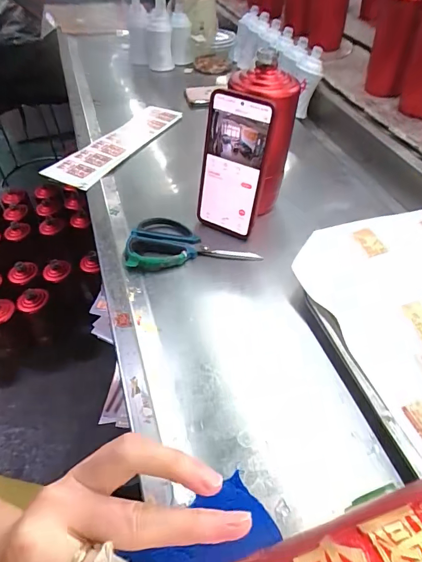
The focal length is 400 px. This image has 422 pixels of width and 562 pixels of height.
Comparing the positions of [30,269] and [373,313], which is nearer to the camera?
[373,313]

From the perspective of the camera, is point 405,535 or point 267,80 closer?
point 405,535

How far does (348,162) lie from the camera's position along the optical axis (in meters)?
0.741

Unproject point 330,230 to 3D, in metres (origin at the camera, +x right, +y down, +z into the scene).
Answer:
(0.144, -0.061, 0.478)

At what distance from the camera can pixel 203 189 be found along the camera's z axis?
51.9 centimetres

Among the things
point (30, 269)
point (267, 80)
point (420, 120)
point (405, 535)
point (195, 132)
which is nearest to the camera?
point (405, 535)

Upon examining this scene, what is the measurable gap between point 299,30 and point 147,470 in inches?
38.61

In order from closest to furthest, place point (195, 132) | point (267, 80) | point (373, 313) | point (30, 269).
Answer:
point (373, 313)
point (267, 80)
point (195, 132)
point (30, 269)

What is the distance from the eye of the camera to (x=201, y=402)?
361mm

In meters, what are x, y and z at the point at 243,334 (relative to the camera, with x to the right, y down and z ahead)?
(0.046, 0.077, 0.563)

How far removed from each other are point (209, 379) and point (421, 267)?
28.5 centimetres

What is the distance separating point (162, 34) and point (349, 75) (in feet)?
1.457

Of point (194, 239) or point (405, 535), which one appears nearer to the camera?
point (405, 535)

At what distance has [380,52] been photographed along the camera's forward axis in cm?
77.6

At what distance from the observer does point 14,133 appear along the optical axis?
71.12 inches

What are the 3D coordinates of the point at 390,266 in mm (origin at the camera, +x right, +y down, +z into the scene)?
(208, -17, 457)

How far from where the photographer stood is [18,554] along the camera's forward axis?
0.180 meters

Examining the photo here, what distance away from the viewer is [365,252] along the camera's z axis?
46.6cm

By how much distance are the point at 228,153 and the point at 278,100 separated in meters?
0.080

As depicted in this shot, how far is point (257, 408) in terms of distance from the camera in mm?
593

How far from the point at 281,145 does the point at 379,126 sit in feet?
0.965

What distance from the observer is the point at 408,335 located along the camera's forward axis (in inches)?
16.06

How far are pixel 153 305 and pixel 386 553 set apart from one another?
317 millimetres
